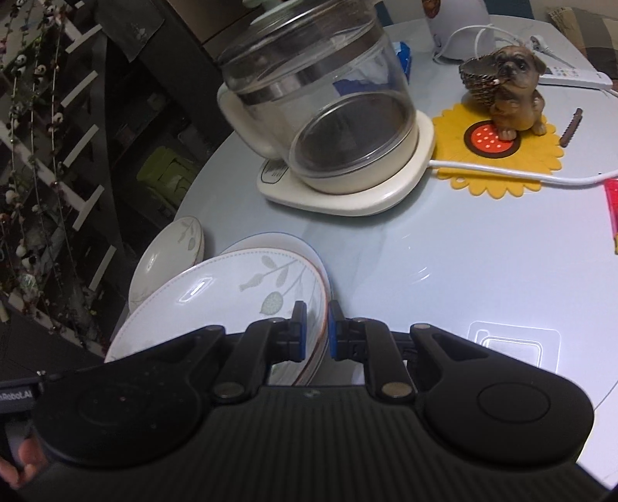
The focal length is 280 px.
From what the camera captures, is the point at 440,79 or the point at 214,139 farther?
the point at 214,139

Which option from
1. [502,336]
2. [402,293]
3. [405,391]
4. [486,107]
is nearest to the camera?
[405,391]

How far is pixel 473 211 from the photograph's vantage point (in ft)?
0.803

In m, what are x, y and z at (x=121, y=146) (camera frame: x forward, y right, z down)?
(1.715, -1.423, -0.672)

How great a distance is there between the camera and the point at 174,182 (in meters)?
1.538

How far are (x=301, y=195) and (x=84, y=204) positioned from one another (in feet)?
4.143

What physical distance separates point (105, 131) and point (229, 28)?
925 mm

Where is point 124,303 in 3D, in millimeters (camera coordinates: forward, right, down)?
(1229, -982, 347)

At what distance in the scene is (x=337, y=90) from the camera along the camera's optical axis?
20.1 centimetres

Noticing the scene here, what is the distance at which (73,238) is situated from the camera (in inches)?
38.89

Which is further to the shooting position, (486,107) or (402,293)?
(486,107)

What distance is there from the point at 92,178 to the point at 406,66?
5.395 ft

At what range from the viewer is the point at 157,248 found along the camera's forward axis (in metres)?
0.450

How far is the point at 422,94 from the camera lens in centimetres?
38.6

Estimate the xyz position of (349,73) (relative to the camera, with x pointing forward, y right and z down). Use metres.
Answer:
(0.192, 0.028, -0.124)

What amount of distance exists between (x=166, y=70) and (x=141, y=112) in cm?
82.2

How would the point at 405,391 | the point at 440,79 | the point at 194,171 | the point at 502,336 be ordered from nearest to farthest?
the point at 405,391, the point at 502,336, the point at 440,79, the point at 194,171

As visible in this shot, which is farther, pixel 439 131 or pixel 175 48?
pixel 175 48

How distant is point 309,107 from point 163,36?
1.424 meters

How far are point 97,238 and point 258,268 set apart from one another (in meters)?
1.661

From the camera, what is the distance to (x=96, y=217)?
1.303 m

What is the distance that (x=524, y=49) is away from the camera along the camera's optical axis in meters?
0.181

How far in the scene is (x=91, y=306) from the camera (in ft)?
3.526
